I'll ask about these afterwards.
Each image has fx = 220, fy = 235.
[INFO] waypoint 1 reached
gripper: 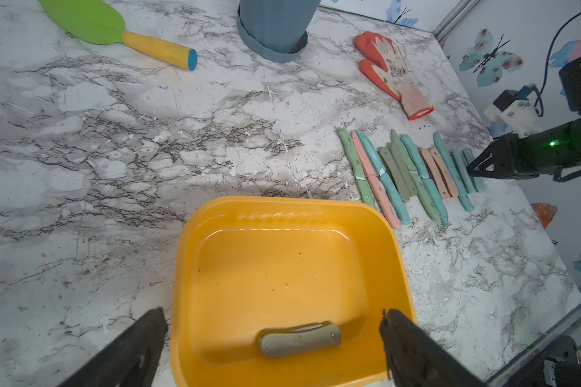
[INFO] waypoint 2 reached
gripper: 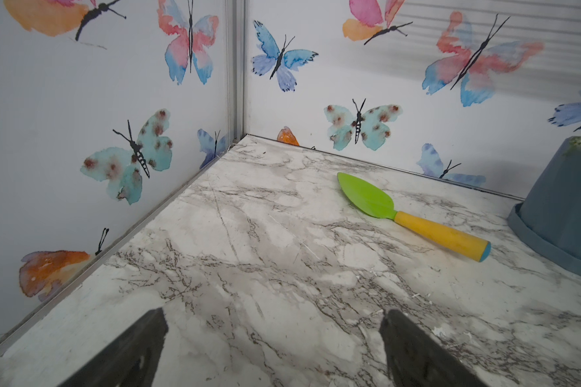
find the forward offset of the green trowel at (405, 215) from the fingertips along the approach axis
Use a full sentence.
Along where the gripper points, the separation between its tips and the green trowel at (405, 215) is 204 mm.
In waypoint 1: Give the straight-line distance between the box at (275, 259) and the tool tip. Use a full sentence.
The gap from the gripper tips to the box at (275, 259) is around 181 mm.
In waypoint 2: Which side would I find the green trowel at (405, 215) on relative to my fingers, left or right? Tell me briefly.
The green trowel at (405, 215) lies to the gripper's right.
